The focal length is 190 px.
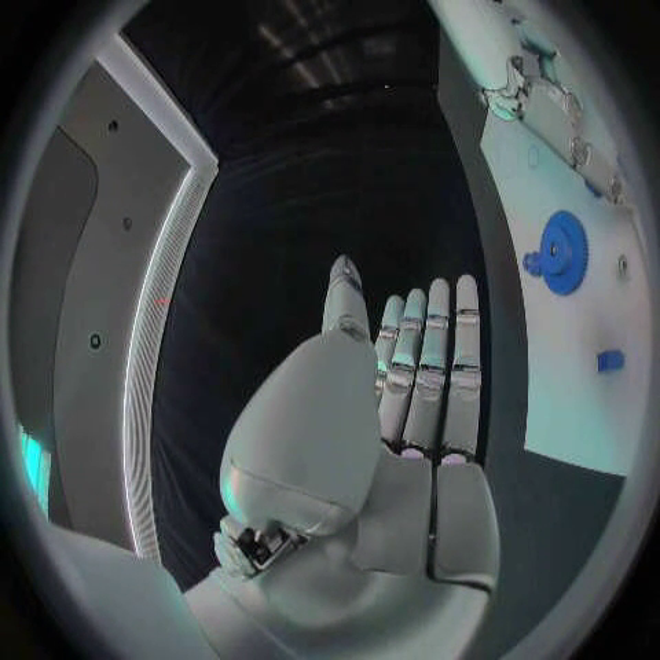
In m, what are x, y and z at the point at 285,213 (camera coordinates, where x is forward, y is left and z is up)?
(0.791, 0.228, 0.439)

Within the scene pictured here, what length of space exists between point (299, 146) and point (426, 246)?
945 mm

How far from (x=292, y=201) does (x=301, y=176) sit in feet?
0.489

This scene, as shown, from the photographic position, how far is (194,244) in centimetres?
103.8

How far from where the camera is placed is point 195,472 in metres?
0.614

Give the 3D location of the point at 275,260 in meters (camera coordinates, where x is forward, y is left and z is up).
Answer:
(0.735, 0.243, 0.234)

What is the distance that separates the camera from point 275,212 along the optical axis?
2.681ft

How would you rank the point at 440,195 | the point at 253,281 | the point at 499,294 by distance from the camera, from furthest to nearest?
the point at 253,281, the point at 440,195, the point at 499,294

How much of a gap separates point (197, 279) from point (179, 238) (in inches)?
19.01

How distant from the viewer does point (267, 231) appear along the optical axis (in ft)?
2.618

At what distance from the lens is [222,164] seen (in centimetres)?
130.1

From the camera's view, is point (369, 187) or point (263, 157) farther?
point (263, 157)

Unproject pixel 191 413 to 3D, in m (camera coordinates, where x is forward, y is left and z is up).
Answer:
(0.693, 0.673, -0.316)

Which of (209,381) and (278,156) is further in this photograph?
(278,156)

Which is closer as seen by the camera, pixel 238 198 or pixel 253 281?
pixel 253 281

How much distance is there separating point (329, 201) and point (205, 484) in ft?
3.750

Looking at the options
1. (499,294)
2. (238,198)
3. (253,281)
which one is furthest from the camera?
(238,198)

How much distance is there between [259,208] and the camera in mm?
870

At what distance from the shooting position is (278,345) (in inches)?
25.26

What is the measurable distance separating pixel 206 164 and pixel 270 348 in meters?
1.570

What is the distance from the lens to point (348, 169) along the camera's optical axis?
74.2 centimetres

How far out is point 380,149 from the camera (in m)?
0.712

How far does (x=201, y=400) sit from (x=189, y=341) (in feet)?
0.940
